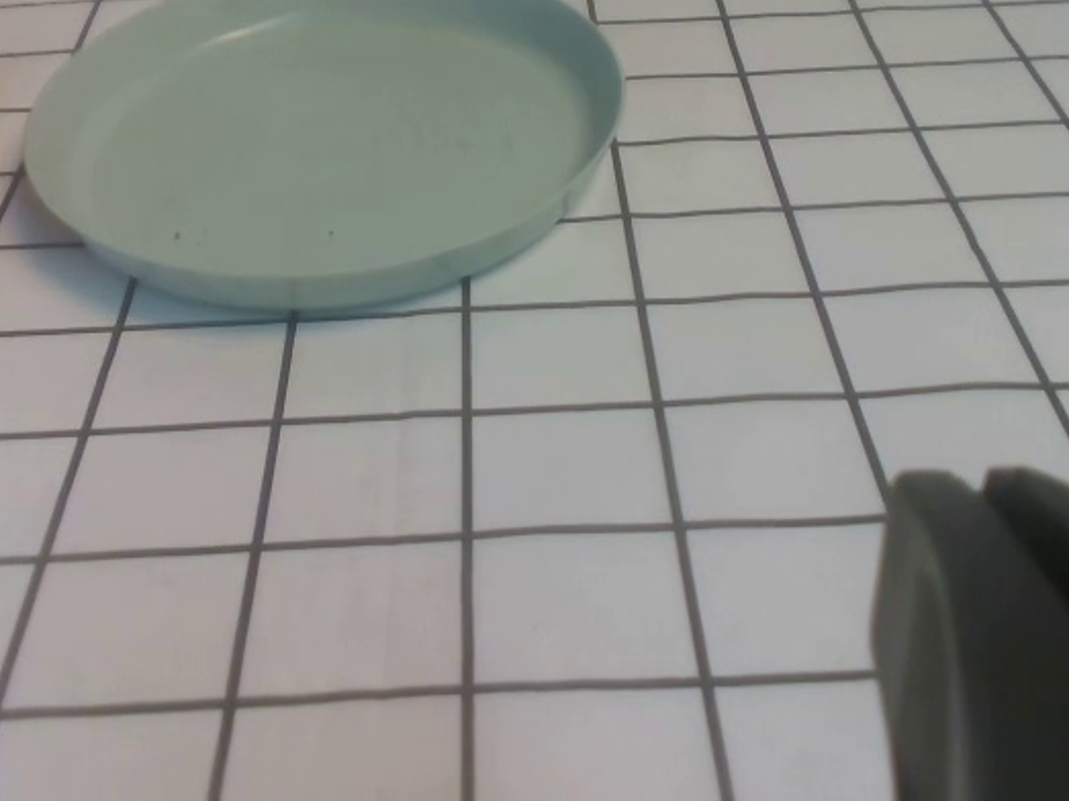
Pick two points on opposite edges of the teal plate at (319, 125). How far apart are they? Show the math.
Real size ~ 19.2 cm
Opposite edges: (32, 186), (621, 88)
Apparent size = sqrt((621 - 32)**2 + (186 - 88)**2) = 597 px
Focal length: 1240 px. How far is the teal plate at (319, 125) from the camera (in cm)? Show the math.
Distance from the camera = focal length * real size / apparent size = 1240 * 19.2 / 597 = 39.9 cm
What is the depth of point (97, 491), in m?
0.313
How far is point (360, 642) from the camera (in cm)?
27.7
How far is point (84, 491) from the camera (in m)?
0.313
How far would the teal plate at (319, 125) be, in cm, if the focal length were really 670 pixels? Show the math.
Distance from the camera = focal length * real size / apparent size = 670 * 19.2 / 597 = 21.5 cm
